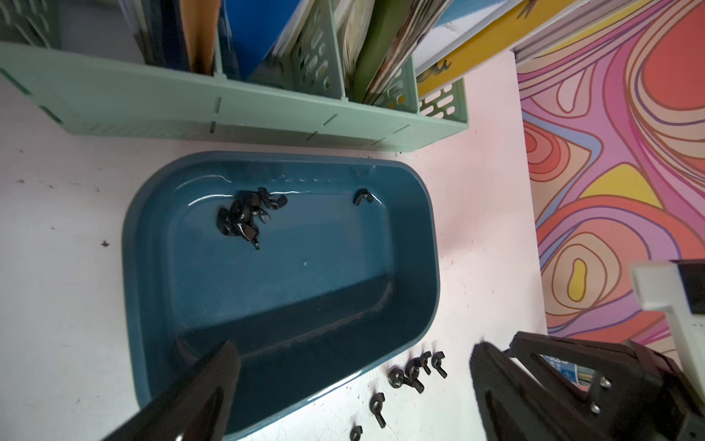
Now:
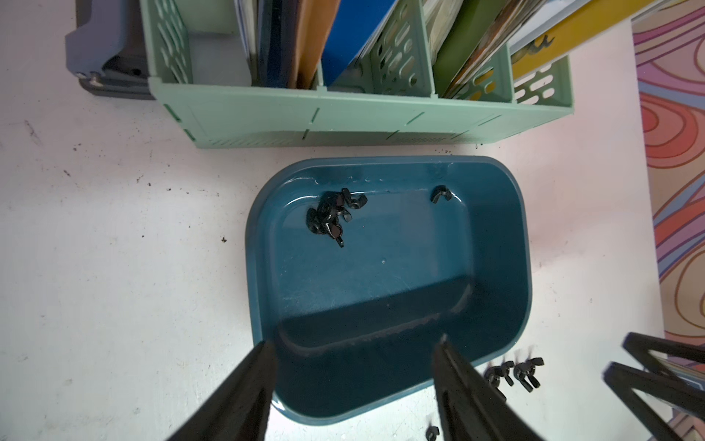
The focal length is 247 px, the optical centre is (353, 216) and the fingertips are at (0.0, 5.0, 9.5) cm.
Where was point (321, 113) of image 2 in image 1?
[224, 104]
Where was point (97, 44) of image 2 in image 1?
out of view
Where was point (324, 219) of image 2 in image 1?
[236, 219]
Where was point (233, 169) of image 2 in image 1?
[120, 160]
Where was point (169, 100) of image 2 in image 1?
[6, 65]
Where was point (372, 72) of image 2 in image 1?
[293, 72]
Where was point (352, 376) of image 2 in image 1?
[265, 386]
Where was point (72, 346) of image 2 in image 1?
out of view
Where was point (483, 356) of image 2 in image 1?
[396, 348]
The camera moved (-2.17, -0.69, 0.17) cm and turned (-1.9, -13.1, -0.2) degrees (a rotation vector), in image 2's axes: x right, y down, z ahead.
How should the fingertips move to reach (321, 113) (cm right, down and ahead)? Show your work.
In image 1: (224, 104)
Lens distortion: small
Corrected for the turn = (224, 104) rotated by (1.9, 13.1, 0.2) degrees = (288, 104)
Disparity in x = 288 − 321 = -33 px
Pixels from centre = 288 − 353 = -65 px
Depth = (focal length × move right − pixels from centre × move ahead) ÷ disparity = (247 × (-2.17) − (-65) × 0.17) ÷ (-33) = (-535.99 − (-11.05)) ÷ (-33) = -524.94 ÷ (-33) = 15.9 cm
Right of the camera ≈ -2.1 cm
Down from the camera ≈ -6.2 cm
From the fingertips = (right, down, depth) − fingertips = (-2.1, -6.2, 15.9) − (0.0, 5.0, 9.5) = (-2.1, -11.2, 6.4) cm
Is that point where the fingertips would close? no
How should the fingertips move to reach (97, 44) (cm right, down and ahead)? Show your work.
In image 1: out of view, so can't triangulate
Estimated depth ≈ 14.0 cm
Right of the camera ≈ -14.6 cm
Down from the camera ≈ -9.2 cm
From the fingertips = (right, down, depth) − fingertips = (-14.6, -9.2, 14.0) − (0.0, 5.0, 9.5) = (-14.6, -14.2, 4.5) cm
Is that point where the fingertips would close? no
